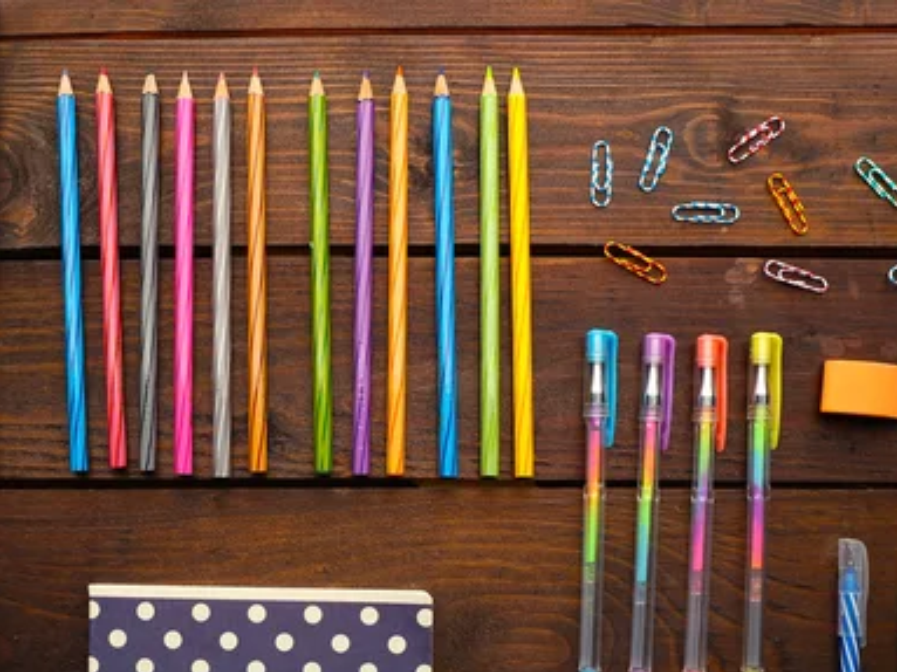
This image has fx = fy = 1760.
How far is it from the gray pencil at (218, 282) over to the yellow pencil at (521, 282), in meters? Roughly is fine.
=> about 0.13 m
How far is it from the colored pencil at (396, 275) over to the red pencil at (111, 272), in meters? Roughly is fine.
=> about 0.12 m
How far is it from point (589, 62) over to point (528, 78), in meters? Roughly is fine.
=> about 0.03 m
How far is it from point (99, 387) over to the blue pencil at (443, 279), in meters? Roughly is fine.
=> about 0.16 m
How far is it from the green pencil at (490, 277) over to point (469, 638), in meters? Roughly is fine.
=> about 0.16 m
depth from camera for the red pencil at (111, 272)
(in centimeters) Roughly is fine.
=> about 77 cm
